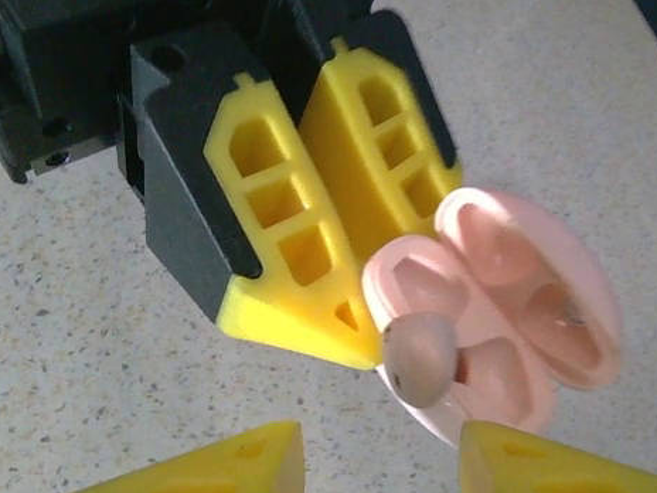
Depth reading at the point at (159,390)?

roughly 0.285 m

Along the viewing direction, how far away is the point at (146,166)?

roughly 0.122 m

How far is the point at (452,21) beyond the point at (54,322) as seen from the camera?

roughly 0.243 m

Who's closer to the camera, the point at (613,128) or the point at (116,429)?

the point at (116,429)

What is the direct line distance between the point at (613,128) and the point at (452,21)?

roughly 0.191 m

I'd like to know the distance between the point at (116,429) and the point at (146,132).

roughly 0.202 m

